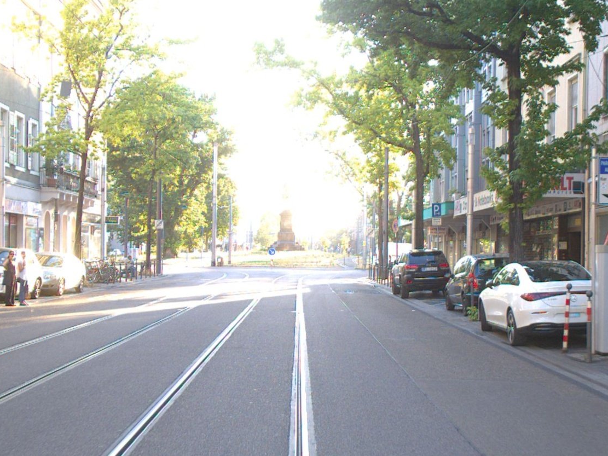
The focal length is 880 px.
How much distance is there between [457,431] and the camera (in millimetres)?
7871

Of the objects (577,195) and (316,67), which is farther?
(316,67)

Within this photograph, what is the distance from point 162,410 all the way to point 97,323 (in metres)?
10.9

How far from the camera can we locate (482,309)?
64.0ft

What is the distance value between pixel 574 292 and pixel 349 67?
27799 mm

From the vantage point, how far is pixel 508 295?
16632 mm

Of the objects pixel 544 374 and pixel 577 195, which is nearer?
pixel 544 374

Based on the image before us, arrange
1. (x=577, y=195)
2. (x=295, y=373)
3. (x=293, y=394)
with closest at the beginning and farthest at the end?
(x=293, y=394) → (x=295, y=373) → (x=577, y=195)

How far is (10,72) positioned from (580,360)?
3468 cm

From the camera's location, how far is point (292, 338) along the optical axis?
16.2m

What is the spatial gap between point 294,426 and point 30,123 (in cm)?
3987

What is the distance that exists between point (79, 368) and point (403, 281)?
2312cm

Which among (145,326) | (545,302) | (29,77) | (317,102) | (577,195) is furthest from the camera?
(29,77)

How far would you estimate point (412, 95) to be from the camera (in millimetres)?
37510

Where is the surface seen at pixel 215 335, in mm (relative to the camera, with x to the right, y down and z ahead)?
(-1677, 1935, 16685)

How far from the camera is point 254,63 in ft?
123

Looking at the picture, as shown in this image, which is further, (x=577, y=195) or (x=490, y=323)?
(x=577, y=195)

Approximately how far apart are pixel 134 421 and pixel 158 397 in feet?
4.72

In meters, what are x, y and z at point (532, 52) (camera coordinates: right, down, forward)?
(5.67, -4.16, 22.01)

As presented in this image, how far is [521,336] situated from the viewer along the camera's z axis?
16.1 m

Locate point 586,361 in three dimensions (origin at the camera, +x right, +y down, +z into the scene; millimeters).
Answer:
(4415, 1977, 13719)

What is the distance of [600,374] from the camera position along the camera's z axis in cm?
1220

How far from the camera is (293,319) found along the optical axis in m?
20.7
